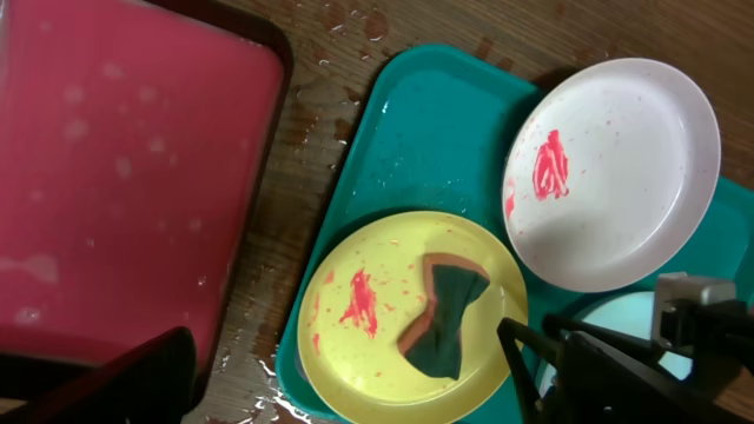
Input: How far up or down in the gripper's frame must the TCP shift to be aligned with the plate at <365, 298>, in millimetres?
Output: Move the gripper 125 mm down.
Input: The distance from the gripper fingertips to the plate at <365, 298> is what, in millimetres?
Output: Something like 216 mm.
